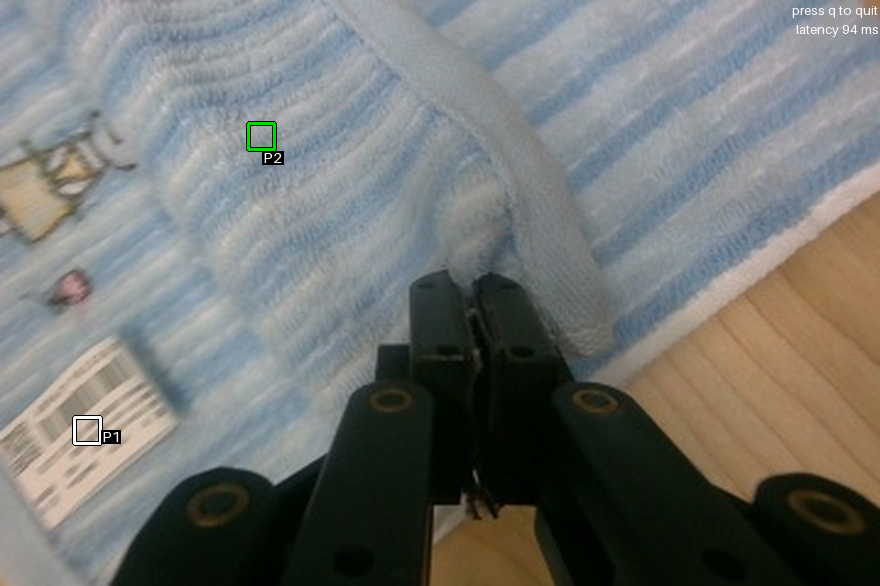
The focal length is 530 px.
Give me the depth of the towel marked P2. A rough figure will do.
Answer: About 0.13m
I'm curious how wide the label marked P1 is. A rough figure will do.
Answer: About 0.03m
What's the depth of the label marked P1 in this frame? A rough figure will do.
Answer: About 0.11m
